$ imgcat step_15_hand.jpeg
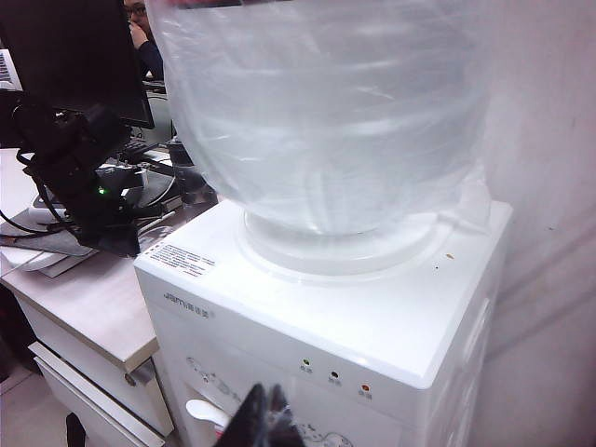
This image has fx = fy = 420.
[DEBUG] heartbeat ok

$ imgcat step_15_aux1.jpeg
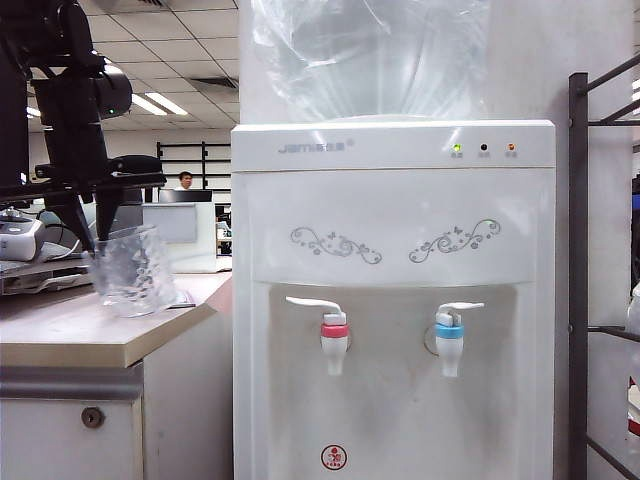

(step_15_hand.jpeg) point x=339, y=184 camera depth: 29.5 centimeters
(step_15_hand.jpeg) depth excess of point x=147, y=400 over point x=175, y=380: 16.3 centimeters
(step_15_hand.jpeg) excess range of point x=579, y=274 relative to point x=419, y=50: 23.1 centimeters
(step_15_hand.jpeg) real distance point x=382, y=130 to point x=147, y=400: 57.2 centimeters
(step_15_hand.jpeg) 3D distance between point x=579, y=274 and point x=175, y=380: 47.1 centimeters
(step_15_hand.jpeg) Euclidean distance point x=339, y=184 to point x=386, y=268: 10.8 centimeters
